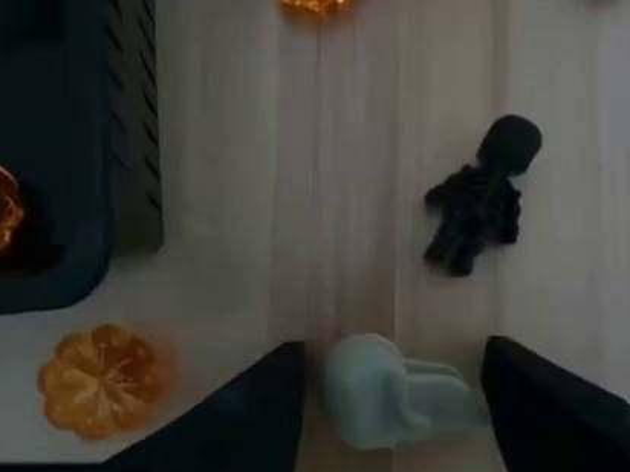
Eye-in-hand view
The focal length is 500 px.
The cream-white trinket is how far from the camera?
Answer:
9.3cm
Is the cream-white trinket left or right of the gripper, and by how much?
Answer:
left 0.2cm
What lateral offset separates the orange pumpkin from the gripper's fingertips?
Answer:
left 5.9cm
